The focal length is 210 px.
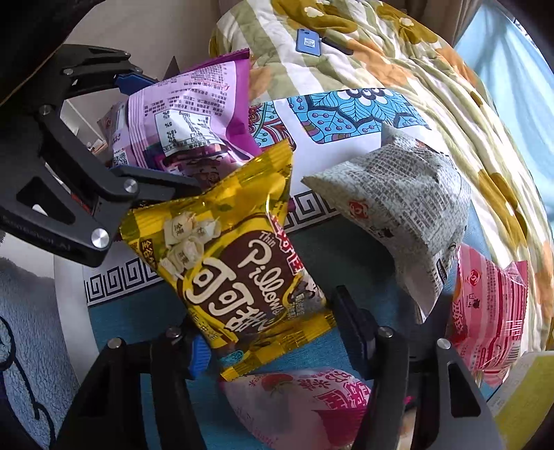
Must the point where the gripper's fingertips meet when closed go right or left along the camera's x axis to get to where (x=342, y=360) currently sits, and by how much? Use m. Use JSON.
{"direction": "right", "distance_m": 0.040}

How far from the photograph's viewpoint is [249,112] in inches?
6.47

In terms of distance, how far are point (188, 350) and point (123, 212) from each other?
58mm

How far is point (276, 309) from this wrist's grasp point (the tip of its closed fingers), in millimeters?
42

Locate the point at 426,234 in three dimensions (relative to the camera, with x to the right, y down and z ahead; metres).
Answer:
(0.061, -0.001, 0.071)

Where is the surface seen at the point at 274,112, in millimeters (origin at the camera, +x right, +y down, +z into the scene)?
(-3, -108, 163)

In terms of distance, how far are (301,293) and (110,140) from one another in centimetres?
12.1

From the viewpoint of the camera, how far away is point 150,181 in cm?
8.0

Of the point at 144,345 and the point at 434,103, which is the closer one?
the point at 144,345

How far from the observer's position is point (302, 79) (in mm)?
434

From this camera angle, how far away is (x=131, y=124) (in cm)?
7.3

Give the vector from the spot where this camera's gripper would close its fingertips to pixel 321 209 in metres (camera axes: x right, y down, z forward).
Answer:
(0.028, -0.054, 0.010)

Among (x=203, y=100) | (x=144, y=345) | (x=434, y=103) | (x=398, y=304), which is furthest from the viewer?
(x=434, y=103)

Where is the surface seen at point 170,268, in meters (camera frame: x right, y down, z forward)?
(-0.039, 0.012, 0.070)

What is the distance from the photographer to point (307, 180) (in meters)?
0.087

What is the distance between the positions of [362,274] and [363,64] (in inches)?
26.03

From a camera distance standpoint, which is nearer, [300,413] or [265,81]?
[300,413]

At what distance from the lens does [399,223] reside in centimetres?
7.4

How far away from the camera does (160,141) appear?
0.080 metres

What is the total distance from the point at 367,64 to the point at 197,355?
29.36 inches

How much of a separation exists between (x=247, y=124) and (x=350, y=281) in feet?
0.383

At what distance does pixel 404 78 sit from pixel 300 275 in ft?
2.363

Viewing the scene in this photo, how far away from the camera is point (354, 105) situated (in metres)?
0.167

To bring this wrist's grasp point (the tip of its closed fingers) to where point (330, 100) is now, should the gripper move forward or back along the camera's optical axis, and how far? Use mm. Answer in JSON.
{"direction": "forward", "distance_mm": 38}

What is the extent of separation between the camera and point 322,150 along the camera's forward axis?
152 mm

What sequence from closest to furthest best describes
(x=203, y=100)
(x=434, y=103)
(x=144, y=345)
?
(x=144, y=345), (x=203, y=100), (x=434, y=103)

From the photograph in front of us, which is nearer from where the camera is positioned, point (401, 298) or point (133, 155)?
point (133, 155)
